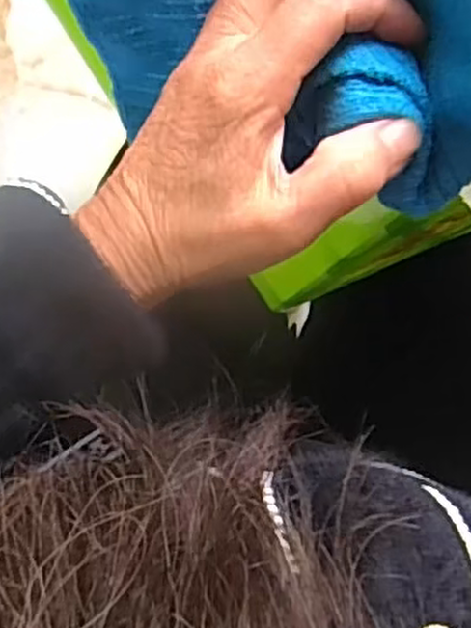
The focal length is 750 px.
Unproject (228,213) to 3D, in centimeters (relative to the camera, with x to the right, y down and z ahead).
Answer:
(-0.2, -3.2, 24.0)

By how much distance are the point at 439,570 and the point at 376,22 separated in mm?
168

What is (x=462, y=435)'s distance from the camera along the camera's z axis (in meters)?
0.509

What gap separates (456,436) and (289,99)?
33.7cm

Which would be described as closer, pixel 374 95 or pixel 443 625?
pixel 443 625

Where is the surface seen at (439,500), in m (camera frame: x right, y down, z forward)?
(0.066, 0.061, 0.246)

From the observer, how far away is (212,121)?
236 millimetres

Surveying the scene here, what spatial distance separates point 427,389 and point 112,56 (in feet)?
1.018

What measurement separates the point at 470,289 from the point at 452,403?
84mm

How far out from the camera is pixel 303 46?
231mm

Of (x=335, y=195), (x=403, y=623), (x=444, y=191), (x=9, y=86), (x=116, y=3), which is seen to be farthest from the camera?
(x=9, y=86)

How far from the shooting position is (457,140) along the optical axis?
255mm

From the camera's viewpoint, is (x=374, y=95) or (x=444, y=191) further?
(x=444, y=191)

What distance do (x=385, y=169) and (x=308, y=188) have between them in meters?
0.027

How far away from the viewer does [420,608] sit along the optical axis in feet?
0.621

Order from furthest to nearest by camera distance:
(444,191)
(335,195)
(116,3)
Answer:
(116,3), (444,191), (335,195)

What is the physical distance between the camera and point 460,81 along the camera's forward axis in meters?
0.241

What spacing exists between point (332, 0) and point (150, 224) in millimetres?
90

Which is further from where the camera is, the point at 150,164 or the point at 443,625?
the point at 150,164

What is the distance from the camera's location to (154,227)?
248 millimetres

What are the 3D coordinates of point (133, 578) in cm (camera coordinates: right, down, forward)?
(-2.4, 6.2, 17.7)

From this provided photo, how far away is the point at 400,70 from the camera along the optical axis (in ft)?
0.800

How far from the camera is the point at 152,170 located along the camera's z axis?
25.1cm
